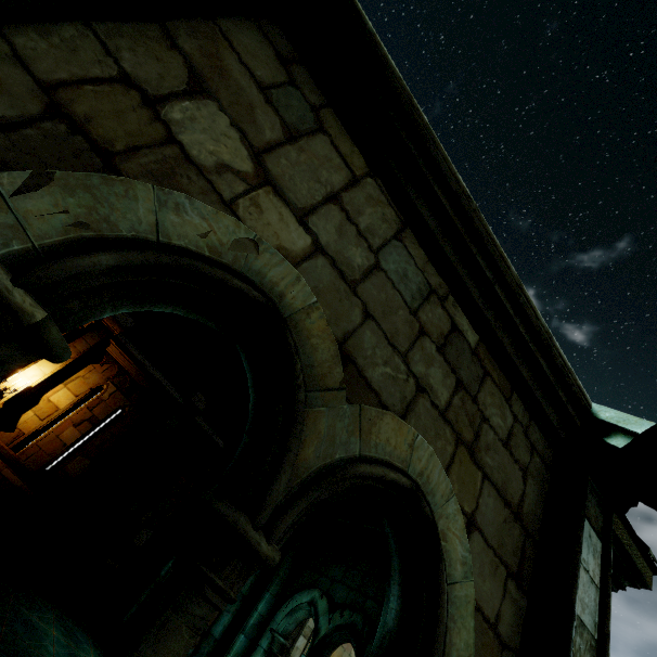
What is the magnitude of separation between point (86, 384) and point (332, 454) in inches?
476

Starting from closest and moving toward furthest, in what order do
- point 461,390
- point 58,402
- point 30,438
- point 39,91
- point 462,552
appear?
point 39,91 → point 462,552 → point 461,390 → point 58,402 → point 30,438

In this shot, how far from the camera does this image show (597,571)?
2.16m

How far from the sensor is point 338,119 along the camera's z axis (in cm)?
202

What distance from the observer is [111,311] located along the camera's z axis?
116cm

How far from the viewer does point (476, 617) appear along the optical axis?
165cm

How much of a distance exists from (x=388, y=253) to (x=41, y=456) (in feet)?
39.8

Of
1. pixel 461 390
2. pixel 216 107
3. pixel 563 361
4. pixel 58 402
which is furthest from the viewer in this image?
pixel 58 402

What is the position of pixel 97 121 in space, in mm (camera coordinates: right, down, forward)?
(-770, -688, 1165)

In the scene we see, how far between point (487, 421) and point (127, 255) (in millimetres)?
2084

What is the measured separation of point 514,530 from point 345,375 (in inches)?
58.6

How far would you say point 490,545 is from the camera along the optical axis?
186cm

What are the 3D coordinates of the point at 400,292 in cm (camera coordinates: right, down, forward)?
(40, -20, 194)

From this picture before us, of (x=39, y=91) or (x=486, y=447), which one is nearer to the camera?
(x=39, y=91)

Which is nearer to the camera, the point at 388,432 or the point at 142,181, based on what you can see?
the point at 142,181

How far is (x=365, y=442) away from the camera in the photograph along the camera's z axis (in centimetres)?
150

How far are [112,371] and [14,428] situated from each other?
272 centimetres

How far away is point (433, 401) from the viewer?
1.88 metres

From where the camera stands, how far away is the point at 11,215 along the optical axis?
0.96 m

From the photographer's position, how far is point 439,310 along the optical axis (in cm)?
213

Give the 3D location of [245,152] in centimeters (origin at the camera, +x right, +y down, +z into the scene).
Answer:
(-36, -77, 152)

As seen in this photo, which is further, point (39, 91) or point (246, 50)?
point (246, 50)

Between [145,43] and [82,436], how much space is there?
1200 centimetres
